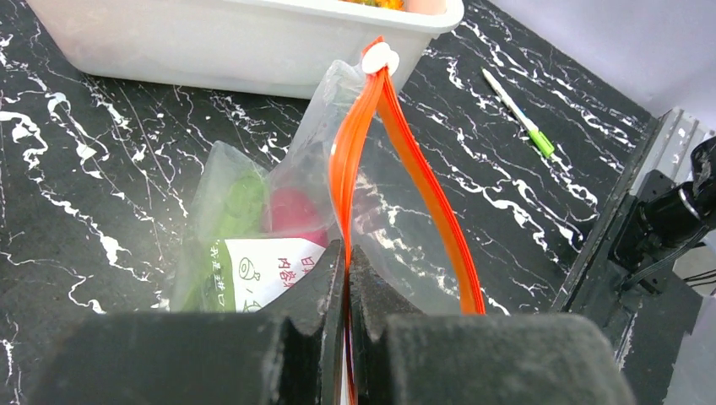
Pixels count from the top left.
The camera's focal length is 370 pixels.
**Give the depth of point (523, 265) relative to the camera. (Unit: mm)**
It's roughly 403 millimeters from the lens.

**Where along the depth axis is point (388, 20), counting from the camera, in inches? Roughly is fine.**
About 13 inches from the camera.

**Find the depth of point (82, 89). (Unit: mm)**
The camera is 386 millimeters from point (82, 89).

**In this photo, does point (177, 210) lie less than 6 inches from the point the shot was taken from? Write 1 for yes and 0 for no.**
0

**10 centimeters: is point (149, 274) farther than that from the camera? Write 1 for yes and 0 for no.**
1

